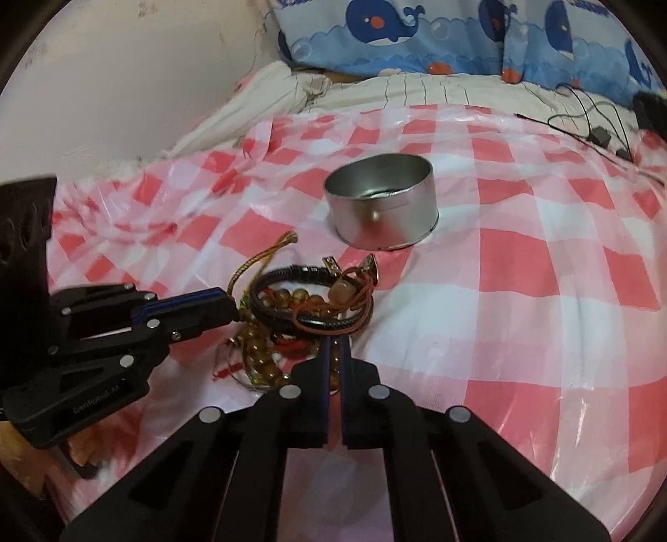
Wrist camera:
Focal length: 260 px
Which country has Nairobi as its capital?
Kenya

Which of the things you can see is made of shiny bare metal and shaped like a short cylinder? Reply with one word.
Tin

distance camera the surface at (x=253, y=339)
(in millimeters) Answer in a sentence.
The depth is 150 millimeters.

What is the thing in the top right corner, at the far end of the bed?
It's blue fabric with a whale pattern, which looks like a pillow.

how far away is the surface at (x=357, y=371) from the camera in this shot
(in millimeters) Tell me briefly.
Roughly 93 millimeters.

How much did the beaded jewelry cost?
I can't tell from the image.

